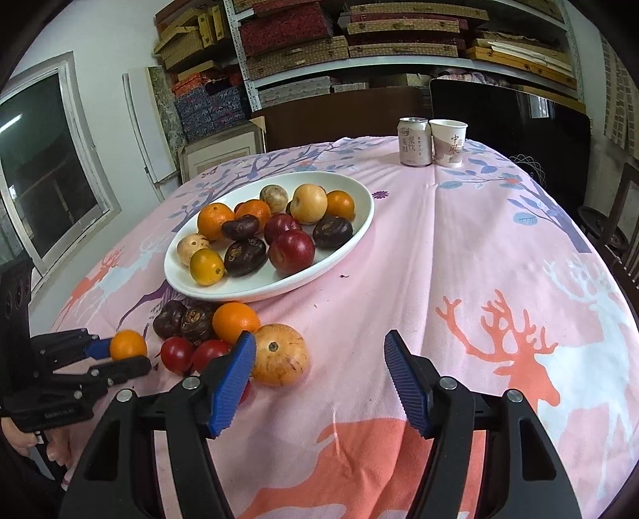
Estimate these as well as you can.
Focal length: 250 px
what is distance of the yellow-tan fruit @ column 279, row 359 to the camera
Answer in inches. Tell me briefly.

Somewhere near 5.7 inches.

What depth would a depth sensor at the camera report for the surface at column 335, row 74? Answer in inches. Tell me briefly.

Close to 39.2 inches.

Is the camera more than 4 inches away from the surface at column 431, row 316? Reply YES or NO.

YES

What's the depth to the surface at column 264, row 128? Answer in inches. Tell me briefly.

44.6 inches or so.

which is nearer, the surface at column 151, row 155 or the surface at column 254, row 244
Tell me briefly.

The closer one is the surface at column 254, row 244.

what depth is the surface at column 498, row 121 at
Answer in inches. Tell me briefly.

29.0 inches from the camera.

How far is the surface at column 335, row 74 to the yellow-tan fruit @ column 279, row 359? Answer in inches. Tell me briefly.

Best guess: 55.0 inches.

